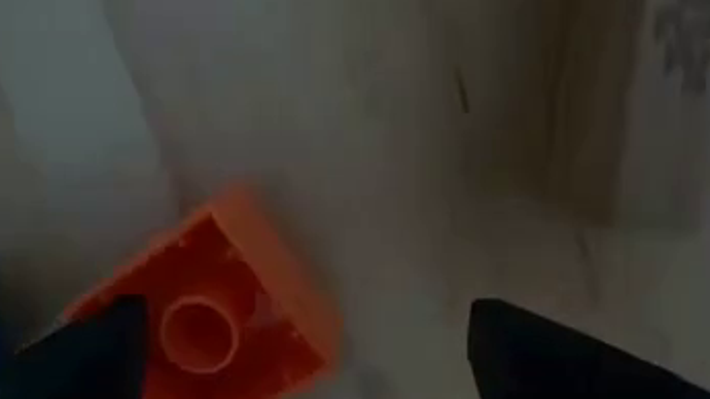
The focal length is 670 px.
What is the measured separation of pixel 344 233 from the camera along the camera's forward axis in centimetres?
12.8

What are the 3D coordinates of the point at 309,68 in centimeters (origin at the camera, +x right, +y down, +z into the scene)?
(-0.9, -2.4, 12.2)

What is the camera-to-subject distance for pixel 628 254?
5.22 inches

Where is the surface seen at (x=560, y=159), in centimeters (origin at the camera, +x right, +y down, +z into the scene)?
(3.6, -0.7, 12.6)

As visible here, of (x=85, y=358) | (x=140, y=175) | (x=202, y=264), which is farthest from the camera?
(x=140, y=175)

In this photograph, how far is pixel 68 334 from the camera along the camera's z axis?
84 mm

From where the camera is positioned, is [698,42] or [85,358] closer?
[85,358]

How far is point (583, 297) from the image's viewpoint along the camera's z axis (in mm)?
133

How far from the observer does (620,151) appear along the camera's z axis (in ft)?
0.350

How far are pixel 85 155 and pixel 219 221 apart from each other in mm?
40

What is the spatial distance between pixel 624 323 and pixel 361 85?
0.067 m

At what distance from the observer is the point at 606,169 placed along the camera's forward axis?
0.111 m

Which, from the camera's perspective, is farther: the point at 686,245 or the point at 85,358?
the point at 686,245

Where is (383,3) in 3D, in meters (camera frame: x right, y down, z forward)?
(0.005, -0.035, 0.122)

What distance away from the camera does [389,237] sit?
0.422ft

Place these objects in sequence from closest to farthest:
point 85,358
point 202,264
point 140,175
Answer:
point 85,358 < point 202,264 < point 140,175

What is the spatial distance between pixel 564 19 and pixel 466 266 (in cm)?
4.7

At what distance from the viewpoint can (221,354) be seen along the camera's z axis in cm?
10.1

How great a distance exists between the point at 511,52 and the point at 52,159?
0.285 feet

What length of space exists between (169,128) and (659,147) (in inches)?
3.16

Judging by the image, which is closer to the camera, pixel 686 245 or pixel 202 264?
pixel 202 264

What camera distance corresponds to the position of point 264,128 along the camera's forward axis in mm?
123

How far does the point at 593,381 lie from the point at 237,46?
0.079 meters
